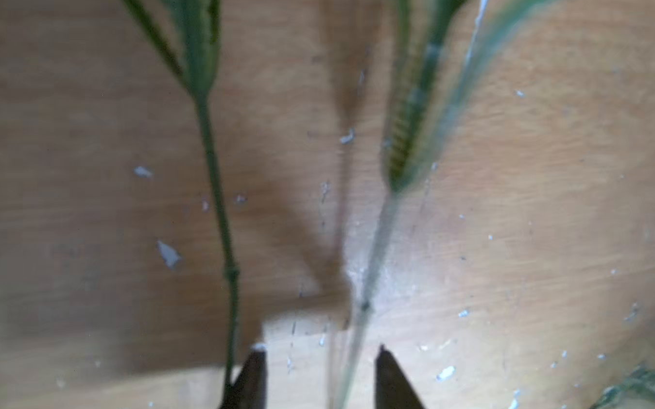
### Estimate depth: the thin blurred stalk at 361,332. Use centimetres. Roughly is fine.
About 11 centimetres

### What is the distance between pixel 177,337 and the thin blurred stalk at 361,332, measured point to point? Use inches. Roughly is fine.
About 2 inches

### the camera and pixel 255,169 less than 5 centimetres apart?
No

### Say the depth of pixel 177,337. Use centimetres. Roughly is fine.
About 9 centimetres

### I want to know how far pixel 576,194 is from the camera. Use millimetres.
About 116 millimetres

